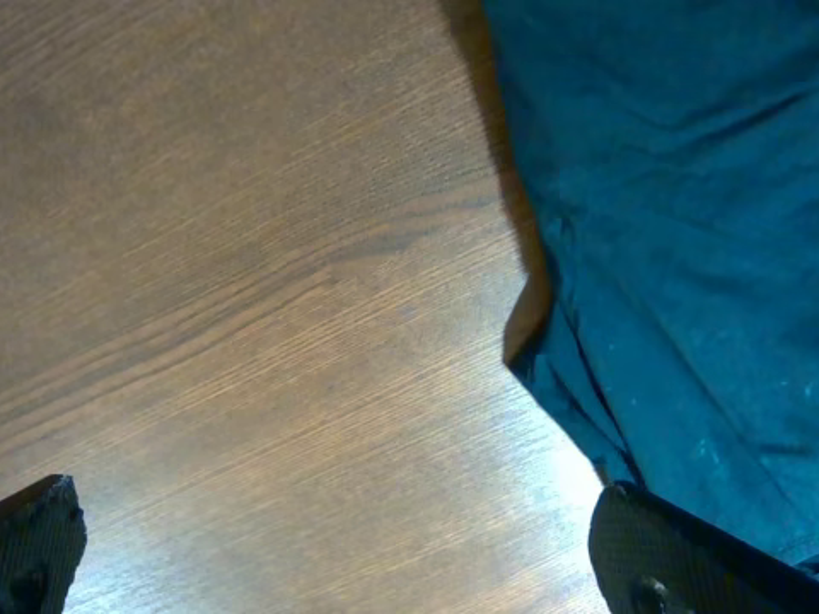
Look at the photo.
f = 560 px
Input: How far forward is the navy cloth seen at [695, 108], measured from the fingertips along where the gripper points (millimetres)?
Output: Looking down the gripper's axis, the fingertips are behind the navy cloth seen at [695, 108] by 209 millimetres.
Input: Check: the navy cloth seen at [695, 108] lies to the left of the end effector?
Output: No
